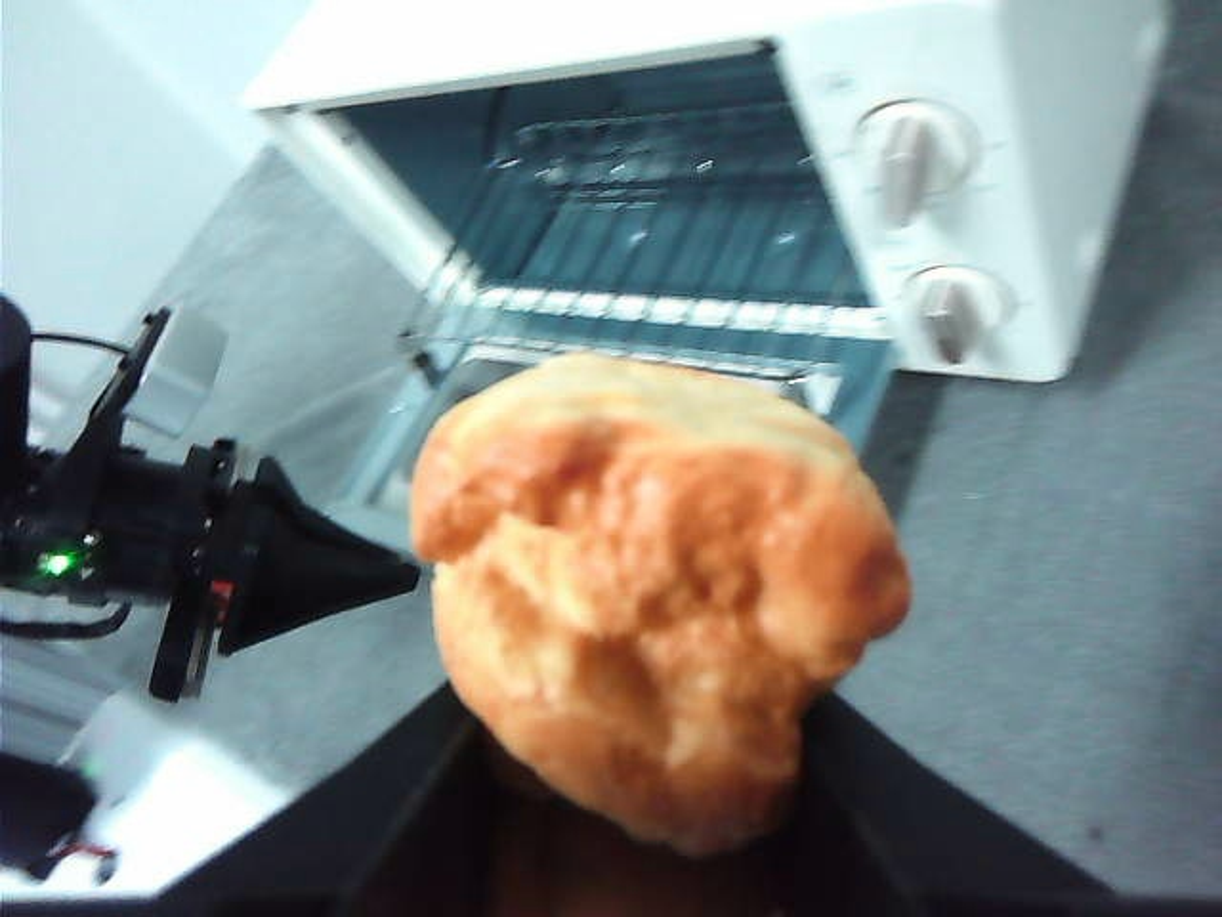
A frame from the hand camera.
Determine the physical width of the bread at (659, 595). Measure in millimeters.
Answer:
47 millimeters
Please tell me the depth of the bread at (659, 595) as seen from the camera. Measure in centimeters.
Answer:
7.8 centimeters
